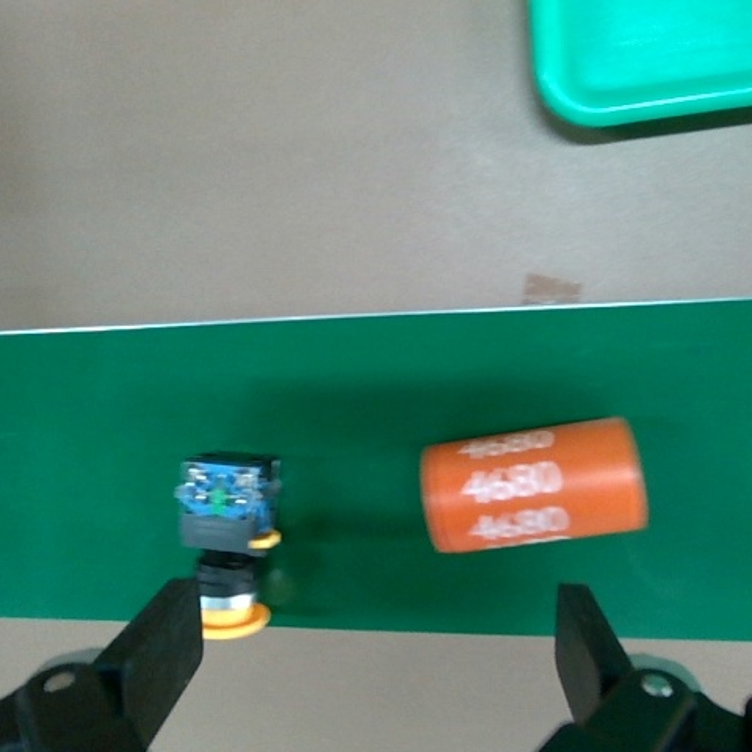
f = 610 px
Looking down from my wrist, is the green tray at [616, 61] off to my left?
no

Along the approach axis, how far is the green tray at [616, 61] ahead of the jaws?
The green tray at [616, 61] is 155 millimeters ahead.

